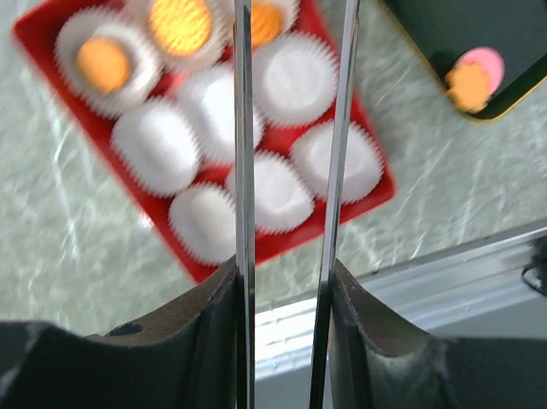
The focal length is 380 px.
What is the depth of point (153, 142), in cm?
33.4
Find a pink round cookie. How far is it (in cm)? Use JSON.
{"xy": [491, 61], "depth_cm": 32.8}
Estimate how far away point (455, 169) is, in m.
0.38
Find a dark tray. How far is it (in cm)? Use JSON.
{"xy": [446, 21], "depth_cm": 32.1}
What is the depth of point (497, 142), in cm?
36.8
